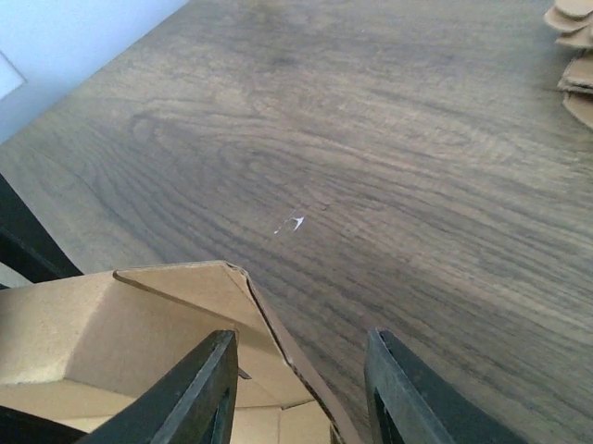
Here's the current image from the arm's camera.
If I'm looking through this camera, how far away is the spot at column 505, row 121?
25.2 centimeters
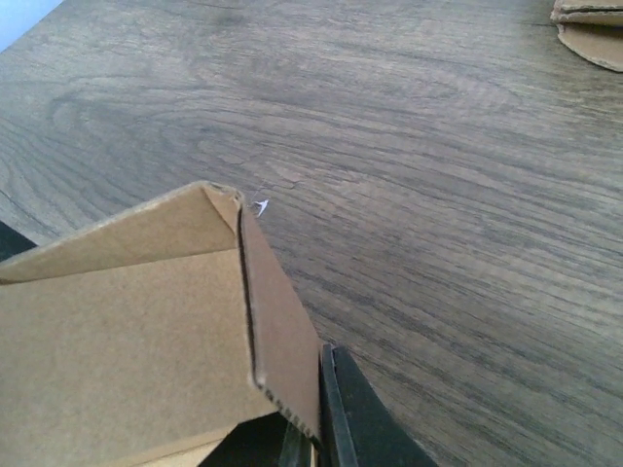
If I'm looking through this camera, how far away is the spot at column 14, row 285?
6.2 centimeters
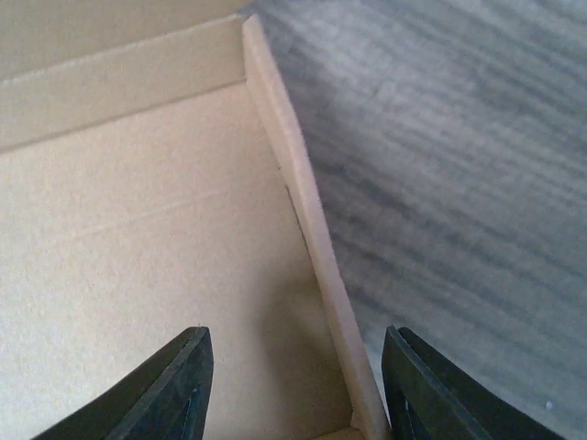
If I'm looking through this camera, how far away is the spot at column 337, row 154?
14.0 centimeters
